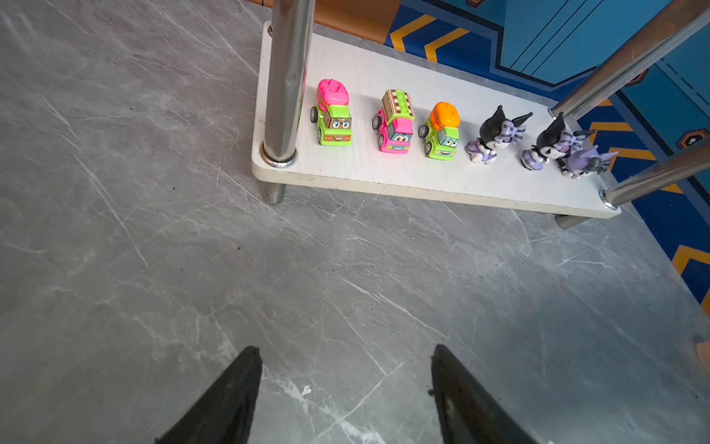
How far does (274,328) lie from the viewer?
0.210 m

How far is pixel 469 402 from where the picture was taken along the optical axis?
0.072 m

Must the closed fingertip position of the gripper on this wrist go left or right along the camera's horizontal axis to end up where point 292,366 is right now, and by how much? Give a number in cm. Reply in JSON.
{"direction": "left", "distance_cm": 4.5}

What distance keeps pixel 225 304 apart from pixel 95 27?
33.7 cm

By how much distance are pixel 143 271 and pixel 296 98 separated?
6.89 inches

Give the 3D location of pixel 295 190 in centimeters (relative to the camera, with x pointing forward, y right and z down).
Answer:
(27.5, -5.7, -2.8)

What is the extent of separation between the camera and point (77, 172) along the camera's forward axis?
21.3 centimetres

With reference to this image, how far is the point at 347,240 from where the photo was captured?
0.882 feet

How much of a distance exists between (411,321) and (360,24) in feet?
1.654

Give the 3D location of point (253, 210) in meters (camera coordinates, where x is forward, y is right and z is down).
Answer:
(0.249, -0.093, -0.007)

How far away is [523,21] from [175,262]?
0.722m

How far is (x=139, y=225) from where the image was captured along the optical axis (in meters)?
0.211

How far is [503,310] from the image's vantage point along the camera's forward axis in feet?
0.970

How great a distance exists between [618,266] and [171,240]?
637 mm

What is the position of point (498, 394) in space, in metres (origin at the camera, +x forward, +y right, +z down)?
(0.248, 0.151, 0.166)

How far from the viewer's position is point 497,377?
10.07 inches

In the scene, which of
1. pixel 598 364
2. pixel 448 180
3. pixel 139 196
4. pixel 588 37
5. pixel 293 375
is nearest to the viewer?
pixel 293 375

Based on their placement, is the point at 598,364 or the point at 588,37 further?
the point at 588,37

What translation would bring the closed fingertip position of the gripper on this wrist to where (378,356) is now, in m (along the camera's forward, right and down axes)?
(0.132, 0.028, 0.068)

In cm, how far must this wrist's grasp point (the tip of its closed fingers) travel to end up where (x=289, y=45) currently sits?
14.2

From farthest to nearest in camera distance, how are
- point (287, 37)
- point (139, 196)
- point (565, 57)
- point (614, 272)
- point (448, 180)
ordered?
point (565, 57)
point (614, 272)
point (448, 180)
point (139, 196)
point (287, 37)

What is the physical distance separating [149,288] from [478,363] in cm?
30.8

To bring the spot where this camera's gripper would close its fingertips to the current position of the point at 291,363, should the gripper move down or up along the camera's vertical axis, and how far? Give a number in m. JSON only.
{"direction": "down", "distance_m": 0.060}

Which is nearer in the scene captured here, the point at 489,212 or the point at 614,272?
the point at 489,212

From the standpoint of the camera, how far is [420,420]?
21.5 centimetres

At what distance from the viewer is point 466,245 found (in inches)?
12.67
